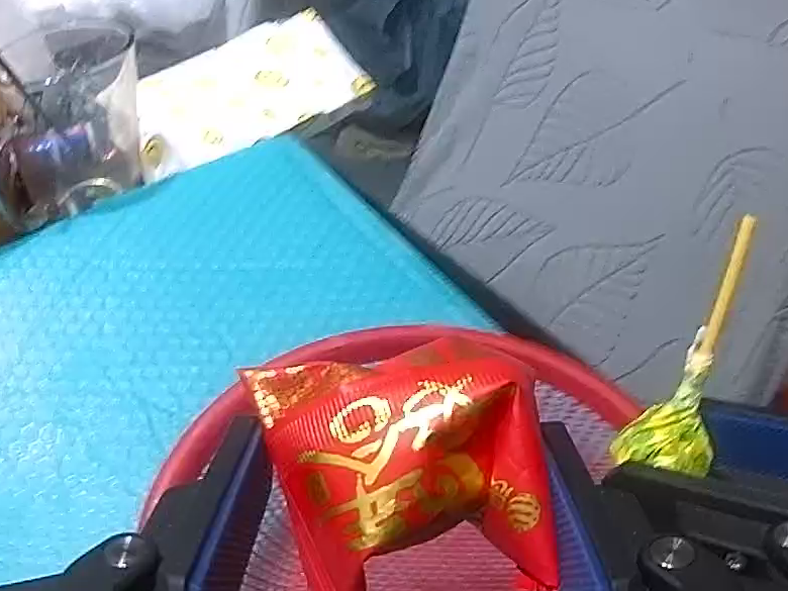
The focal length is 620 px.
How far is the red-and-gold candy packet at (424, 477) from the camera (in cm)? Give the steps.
Real size ≈ 4.4 cm
Opposite edges: (285, 500), (543, 459)
Size in pixels = √((543 − 285)² + (500 − 459)²) = 261 px
Depth = focal length × real size ÷ size in pixels = 620 × 4.4 ÷ 261 = 10.5 cm
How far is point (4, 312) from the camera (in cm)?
25.7
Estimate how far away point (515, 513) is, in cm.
10.0
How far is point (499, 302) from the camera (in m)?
0.337
